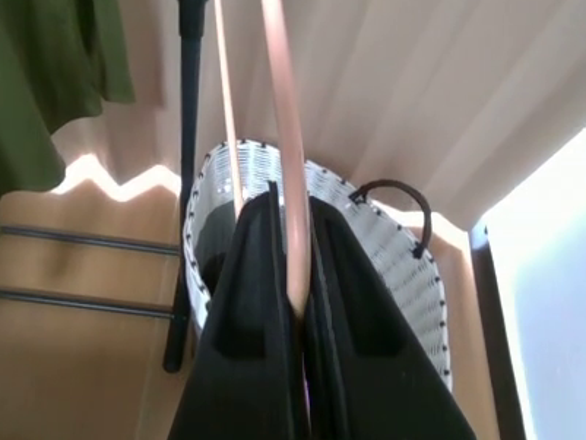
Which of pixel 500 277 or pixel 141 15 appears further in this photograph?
pixel 500 277

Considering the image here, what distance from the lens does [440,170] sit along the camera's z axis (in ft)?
4.003

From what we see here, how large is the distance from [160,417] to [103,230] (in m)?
0.461

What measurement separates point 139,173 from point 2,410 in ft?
2.038

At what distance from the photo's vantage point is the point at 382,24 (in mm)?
866

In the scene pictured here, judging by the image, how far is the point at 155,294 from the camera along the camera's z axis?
3.568 feet

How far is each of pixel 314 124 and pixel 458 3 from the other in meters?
0.379

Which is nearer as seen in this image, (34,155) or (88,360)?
(34,155)

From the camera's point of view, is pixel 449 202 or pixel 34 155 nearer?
pixel 34 155

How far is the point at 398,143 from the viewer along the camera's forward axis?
114.1 cm

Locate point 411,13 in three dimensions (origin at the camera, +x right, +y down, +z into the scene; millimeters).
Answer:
(202, -354, 849)

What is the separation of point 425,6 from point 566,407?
32.01 inches

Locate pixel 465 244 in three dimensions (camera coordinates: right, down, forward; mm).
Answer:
(467, 69, 1343)

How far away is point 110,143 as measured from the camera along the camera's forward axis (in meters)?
1.117

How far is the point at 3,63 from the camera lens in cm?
57.5

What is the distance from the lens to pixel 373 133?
3.657 feet

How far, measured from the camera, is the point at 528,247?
115.2 centimetres

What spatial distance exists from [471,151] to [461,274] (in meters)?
0.340

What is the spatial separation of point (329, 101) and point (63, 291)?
0.723 metres

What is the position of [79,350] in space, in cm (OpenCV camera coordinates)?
(-46.5, 28.4, 100.3)

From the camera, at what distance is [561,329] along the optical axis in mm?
1023
